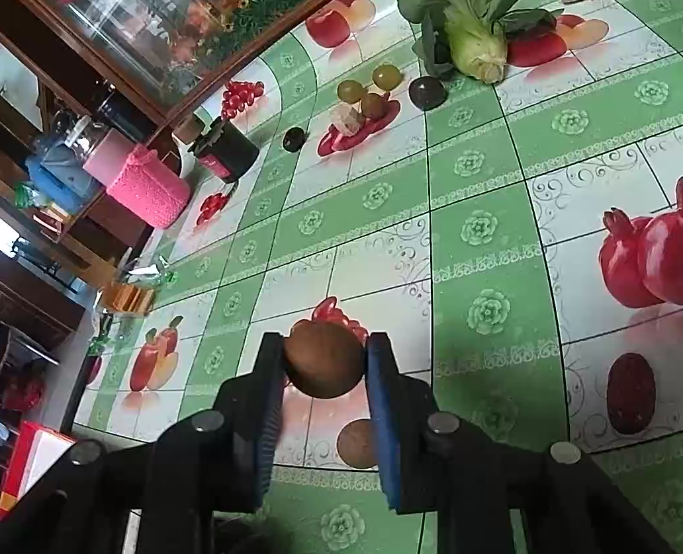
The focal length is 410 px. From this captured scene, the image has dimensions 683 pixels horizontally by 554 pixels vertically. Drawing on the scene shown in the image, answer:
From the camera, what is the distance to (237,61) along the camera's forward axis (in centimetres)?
111.9

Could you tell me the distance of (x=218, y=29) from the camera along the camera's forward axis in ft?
3.59

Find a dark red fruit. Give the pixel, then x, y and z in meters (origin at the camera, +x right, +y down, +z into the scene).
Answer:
(630,392), at (0.096, 0.040, 0.107)

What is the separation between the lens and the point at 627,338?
0.13 metres

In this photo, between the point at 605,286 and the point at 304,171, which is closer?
the point at 605,286

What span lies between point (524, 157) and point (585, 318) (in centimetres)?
10.5

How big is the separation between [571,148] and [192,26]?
51.93 inches

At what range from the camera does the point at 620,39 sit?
0.645 feet

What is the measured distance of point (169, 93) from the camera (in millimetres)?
1316

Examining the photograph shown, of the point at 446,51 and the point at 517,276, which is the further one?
the point at 446,51

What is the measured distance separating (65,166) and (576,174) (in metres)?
1.74

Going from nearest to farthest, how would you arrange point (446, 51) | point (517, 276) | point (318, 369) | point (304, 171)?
point (318, 369), point (517, 276), point (446, 51), point (304, 171)

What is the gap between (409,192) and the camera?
0.25 m

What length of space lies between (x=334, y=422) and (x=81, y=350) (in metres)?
3.46

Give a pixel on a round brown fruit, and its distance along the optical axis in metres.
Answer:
[325,359], 0.109 metres

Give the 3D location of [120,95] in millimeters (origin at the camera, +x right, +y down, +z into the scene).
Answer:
(-820, -665, 1245)

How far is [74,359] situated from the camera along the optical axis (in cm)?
284.4

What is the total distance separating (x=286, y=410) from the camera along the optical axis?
0.22 metres

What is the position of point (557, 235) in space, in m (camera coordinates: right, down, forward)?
(0.101, -0.018, 0.171)
